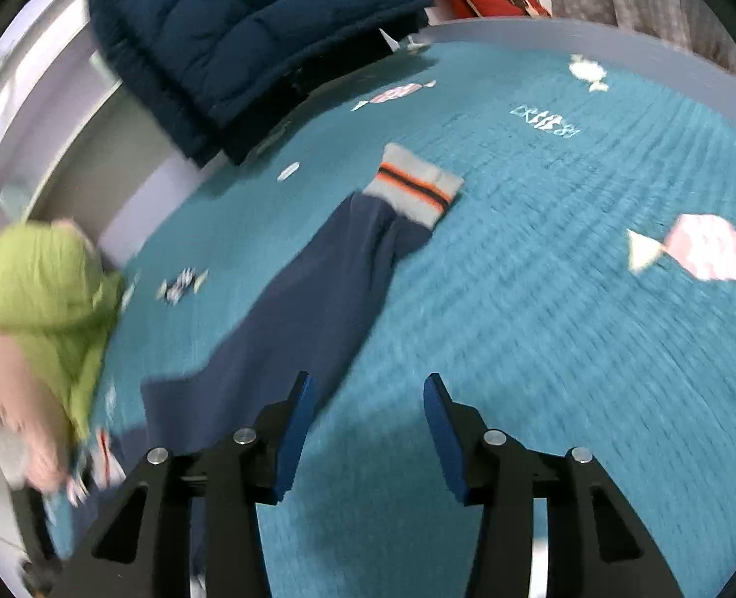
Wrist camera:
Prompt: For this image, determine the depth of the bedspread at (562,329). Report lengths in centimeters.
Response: 15.5 cm

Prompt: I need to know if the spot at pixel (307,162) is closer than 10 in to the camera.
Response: no

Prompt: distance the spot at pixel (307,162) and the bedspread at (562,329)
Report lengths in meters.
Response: 0.406 m

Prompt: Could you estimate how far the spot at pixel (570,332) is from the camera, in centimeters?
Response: 15.2 cm

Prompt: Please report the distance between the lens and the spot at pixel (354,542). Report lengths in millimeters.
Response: 135 mm

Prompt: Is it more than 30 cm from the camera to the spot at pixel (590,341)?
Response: no

